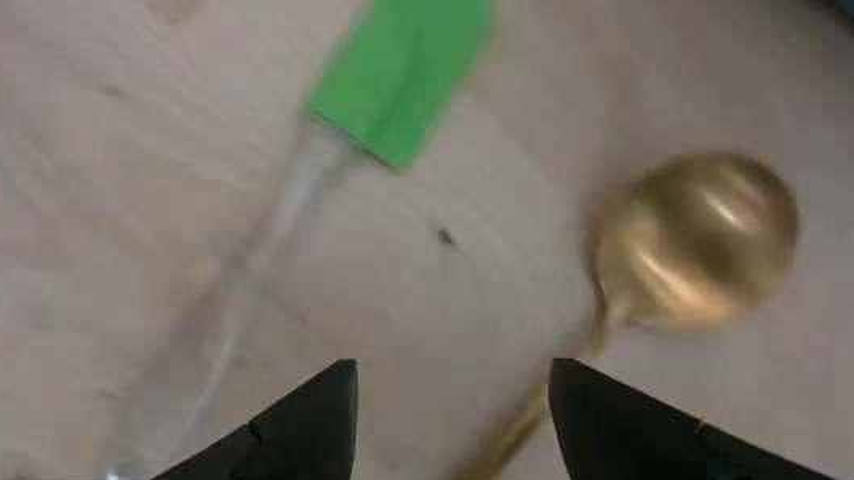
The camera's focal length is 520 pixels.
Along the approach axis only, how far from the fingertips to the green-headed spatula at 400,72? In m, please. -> ~0.063 m.
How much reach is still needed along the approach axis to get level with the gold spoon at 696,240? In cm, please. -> ~3.8 cm.
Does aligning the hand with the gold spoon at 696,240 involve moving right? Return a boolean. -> True
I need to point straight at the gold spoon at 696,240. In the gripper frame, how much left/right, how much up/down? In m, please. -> 0.067 m right, then 0.020 m up.
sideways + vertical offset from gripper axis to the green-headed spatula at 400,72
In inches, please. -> 0.5 in left, then 2.5 in up.
